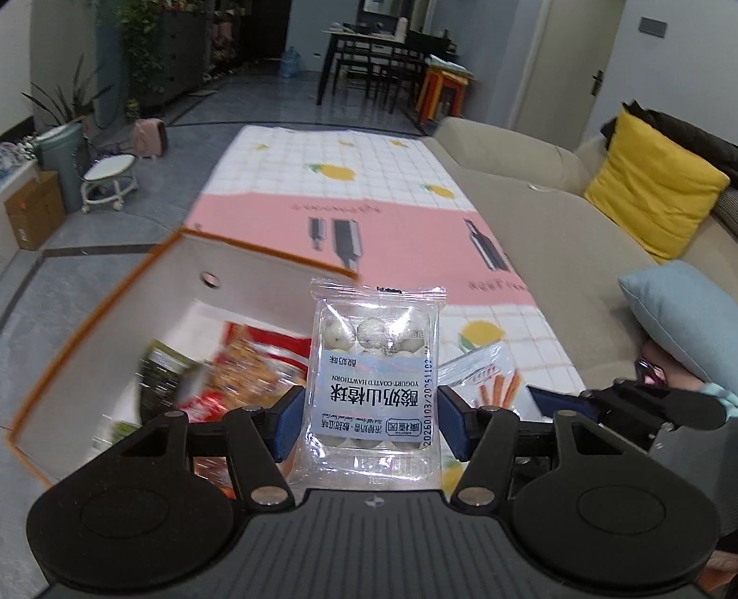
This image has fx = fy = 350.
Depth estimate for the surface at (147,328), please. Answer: 324 mm
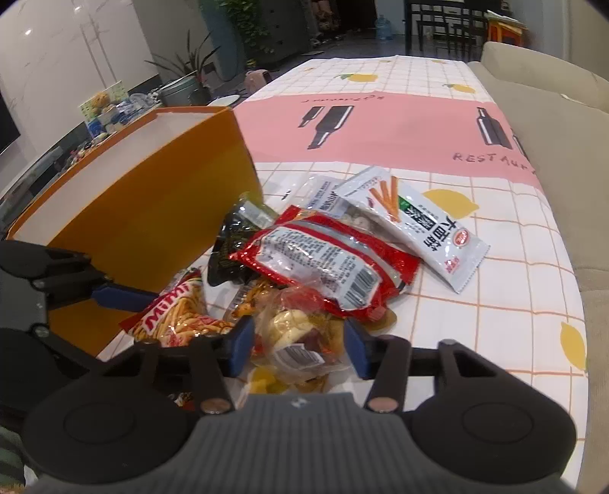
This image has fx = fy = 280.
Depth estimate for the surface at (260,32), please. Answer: 2197 mm
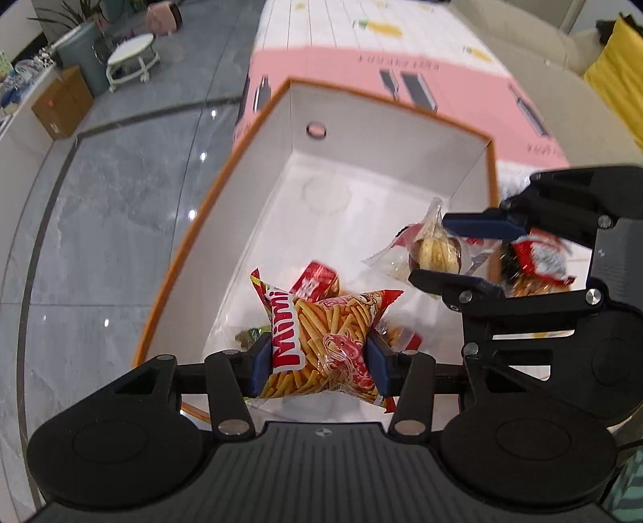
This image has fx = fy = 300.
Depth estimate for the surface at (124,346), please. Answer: 621 mm
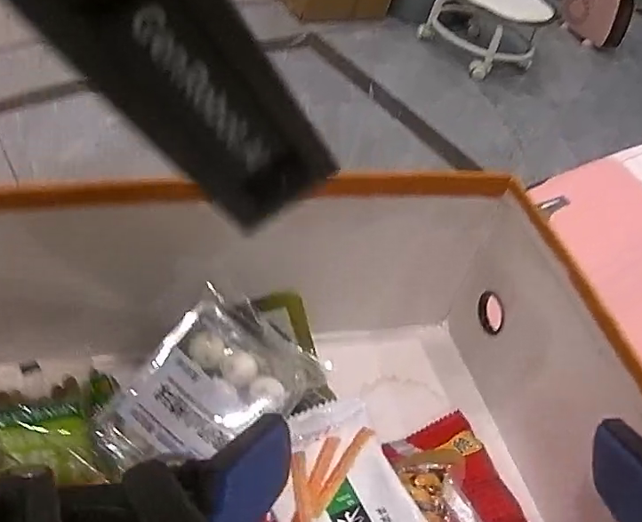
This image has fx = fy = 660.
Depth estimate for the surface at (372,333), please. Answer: 362 mm
